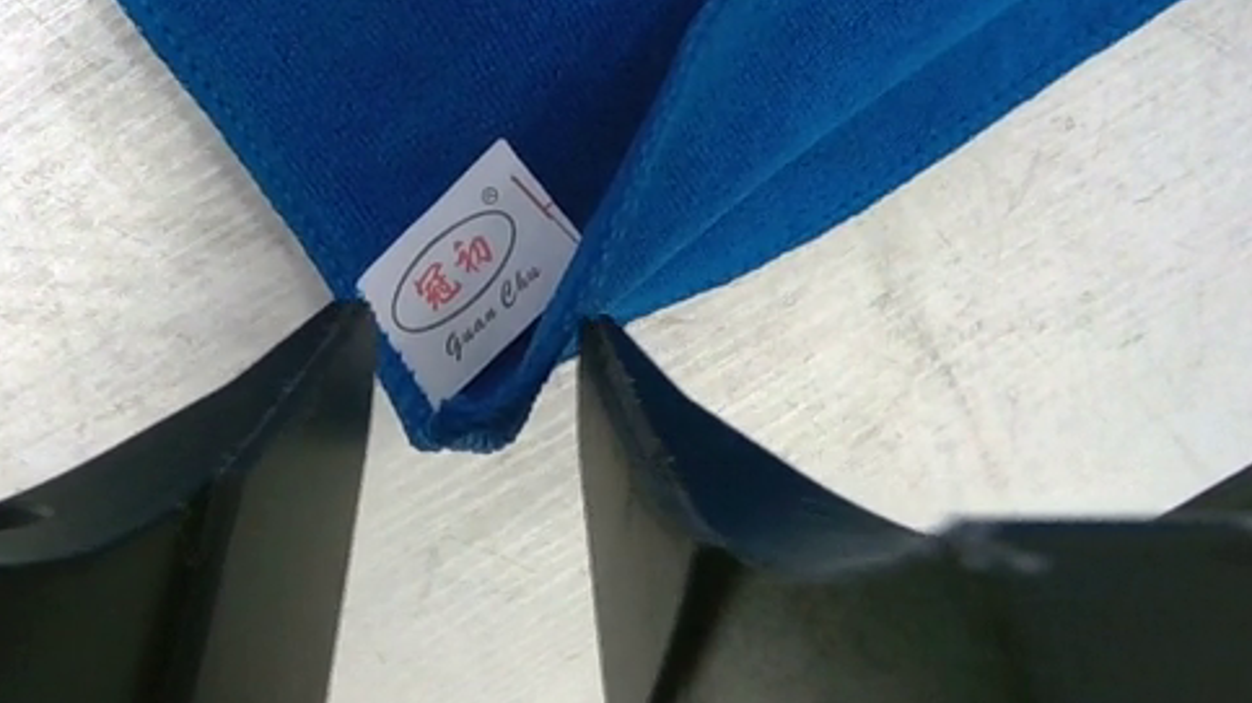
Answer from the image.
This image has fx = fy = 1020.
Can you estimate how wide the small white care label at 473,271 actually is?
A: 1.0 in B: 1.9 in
A
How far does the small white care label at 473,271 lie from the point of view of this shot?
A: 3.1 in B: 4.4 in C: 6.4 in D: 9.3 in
C
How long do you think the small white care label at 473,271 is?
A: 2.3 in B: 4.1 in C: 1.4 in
C
